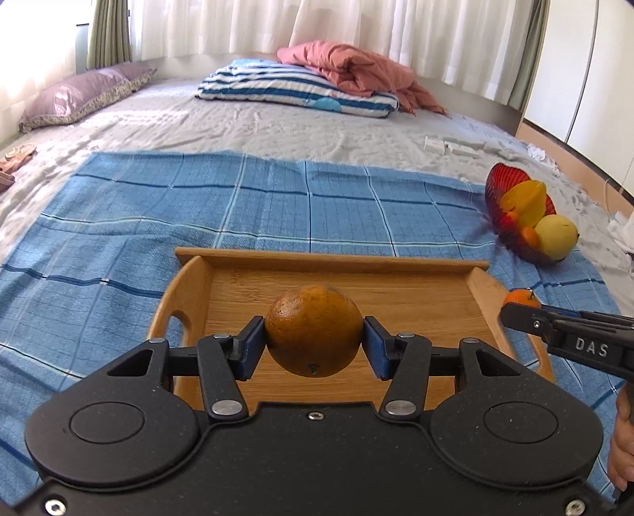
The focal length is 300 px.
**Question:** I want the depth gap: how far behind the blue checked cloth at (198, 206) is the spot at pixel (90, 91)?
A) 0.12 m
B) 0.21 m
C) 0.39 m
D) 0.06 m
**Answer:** C

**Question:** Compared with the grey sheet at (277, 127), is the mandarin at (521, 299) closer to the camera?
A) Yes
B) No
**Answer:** A

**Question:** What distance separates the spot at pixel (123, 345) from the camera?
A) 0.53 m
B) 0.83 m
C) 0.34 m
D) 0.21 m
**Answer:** D

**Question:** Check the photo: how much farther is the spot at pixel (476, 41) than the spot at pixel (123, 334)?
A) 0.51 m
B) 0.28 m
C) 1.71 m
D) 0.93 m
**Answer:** D

